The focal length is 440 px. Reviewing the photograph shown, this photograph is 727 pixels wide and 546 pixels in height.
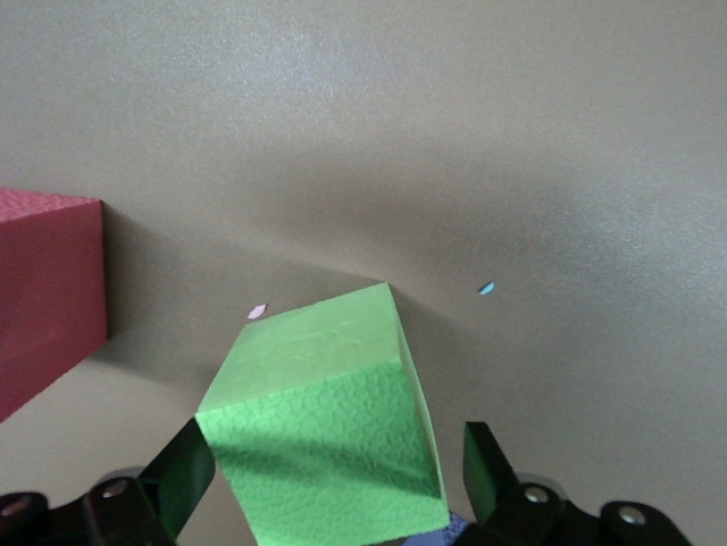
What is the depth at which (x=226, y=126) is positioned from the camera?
15.3 cm

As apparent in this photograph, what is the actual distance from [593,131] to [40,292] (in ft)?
0.62

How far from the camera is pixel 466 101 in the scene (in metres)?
0.15

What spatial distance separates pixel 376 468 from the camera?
12.3 cm

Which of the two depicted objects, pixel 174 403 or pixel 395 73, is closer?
pixel 395 73

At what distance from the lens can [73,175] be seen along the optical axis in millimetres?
158

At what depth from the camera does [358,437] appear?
0.12m

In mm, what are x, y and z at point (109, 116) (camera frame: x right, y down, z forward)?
(-90, -56, 152)

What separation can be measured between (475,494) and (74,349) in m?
0.14

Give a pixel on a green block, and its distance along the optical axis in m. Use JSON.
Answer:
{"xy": [324, 427], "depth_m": 0.120}

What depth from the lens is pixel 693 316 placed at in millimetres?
172

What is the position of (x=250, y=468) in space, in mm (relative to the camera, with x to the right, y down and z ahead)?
(-33, 53, 123)

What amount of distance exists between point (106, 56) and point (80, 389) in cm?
13.1

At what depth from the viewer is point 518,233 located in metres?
0.16

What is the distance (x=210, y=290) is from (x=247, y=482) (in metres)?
0.07

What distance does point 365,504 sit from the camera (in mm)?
127

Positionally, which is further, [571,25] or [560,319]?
[560,319]
